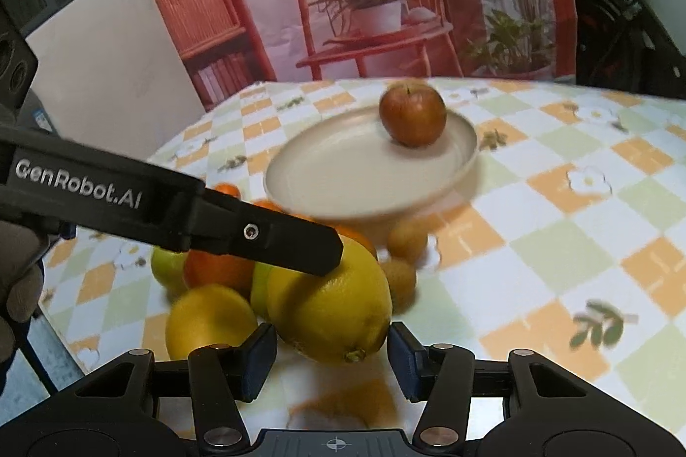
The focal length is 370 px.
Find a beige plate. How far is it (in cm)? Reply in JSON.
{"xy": [342, 170], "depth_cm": 34.3}
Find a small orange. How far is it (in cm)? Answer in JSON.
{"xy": [205, 268], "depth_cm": 22.2}
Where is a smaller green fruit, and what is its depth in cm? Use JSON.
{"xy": [166, 264], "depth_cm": 26.3}
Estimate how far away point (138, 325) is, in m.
0.273
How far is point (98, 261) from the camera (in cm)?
37.0
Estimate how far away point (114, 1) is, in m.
0.875
